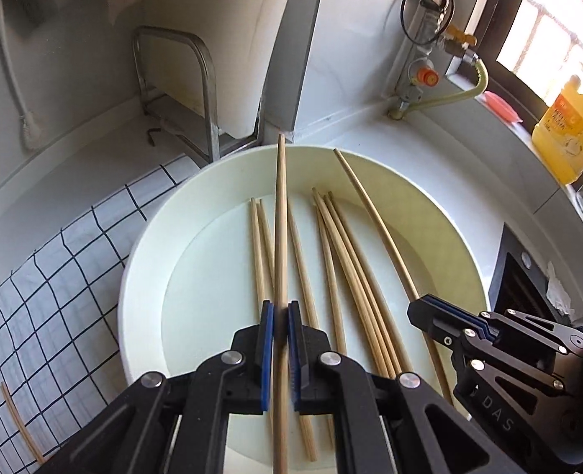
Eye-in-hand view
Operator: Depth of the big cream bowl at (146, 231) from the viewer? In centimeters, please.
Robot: 15.8 centimeters.
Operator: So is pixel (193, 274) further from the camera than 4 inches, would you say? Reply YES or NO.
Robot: YES.
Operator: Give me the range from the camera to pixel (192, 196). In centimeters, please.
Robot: 19.7 centimeters.
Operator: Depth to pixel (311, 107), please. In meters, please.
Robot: 0.294 meters.
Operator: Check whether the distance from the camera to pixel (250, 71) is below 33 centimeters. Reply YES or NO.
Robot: YES.
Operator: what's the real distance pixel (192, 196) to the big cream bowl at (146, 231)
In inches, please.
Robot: 2.1 inches.
